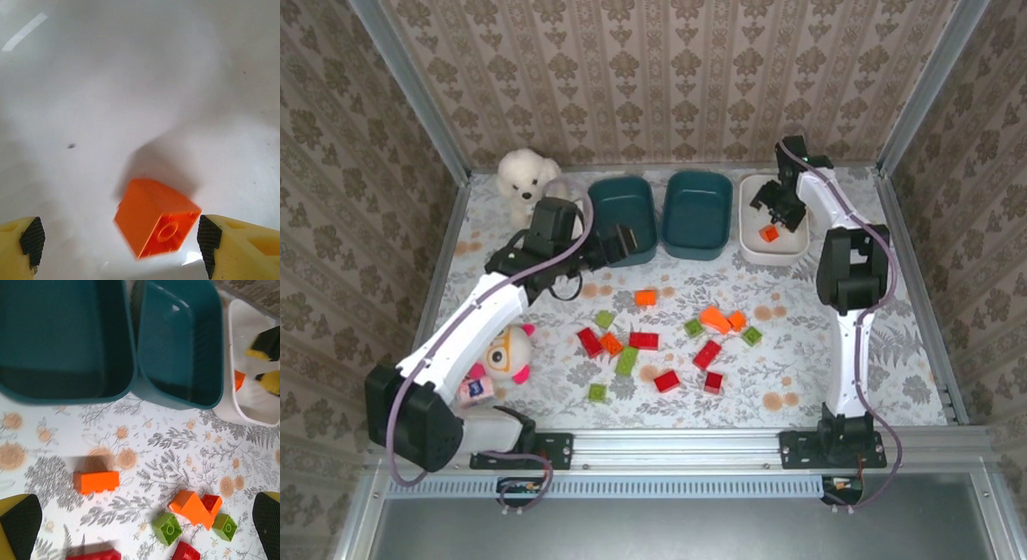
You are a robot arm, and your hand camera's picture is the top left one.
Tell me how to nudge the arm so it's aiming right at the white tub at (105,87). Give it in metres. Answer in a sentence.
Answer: To point right at the white tub at (105,87), I need to shift 0.008 meters to the left and 0.043 meters up.
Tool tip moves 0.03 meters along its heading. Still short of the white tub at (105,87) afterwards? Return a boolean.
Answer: True
